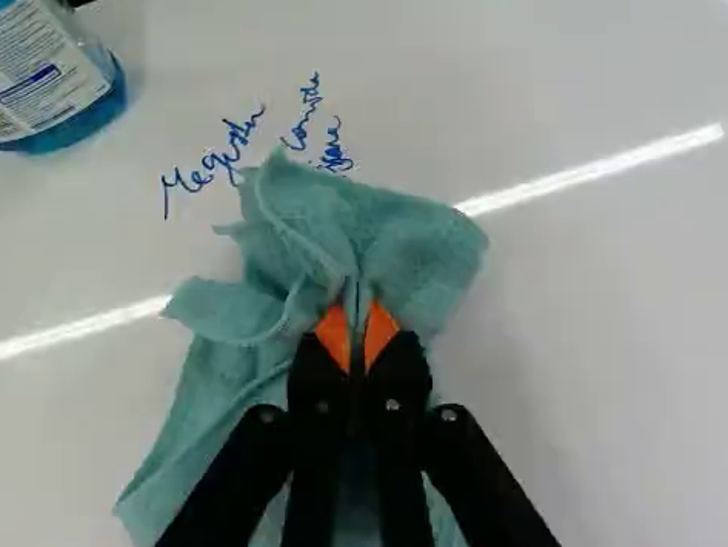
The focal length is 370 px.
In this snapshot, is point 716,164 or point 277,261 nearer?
point 277,261

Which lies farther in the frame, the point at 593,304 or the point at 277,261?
the point at 593,304

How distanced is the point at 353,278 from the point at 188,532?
0.098m

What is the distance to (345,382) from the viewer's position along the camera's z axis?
0.426 feet

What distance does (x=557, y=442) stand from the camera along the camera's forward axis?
192 mm

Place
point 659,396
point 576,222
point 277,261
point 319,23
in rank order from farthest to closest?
1. point 319,23
2. point 576,222
3. point 659,396
4. point 277,261

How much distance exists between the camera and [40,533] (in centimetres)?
19.5

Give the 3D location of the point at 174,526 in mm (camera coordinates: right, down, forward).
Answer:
(-48, 64, 93)

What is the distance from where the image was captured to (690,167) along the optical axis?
233mm

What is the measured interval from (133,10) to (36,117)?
0.157 metres

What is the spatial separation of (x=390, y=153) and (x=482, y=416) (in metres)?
0.174

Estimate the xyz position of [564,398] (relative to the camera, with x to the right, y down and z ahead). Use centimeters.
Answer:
(10.5, 6.5, 19.8)

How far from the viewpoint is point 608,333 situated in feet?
0.679

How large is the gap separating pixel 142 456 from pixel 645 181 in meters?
0.343

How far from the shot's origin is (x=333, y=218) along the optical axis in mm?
168

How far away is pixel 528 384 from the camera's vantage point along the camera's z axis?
20.2 centimetres

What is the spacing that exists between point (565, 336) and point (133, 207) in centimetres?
29.3

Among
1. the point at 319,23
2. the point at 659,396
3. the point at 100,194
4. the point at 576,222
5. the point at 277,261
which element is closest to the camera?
the point at 277,261

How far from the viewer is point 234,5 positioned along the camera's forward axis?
1.027 ft

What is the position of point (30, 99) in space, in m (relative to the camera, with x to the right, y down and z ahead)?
(-0.225, -0.117, 0.233)

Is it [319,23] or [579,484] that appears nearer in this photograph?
[579,484]

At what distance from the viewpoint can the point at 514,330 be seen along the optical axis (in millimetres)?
211

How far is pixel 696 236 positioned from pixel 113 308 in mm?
362
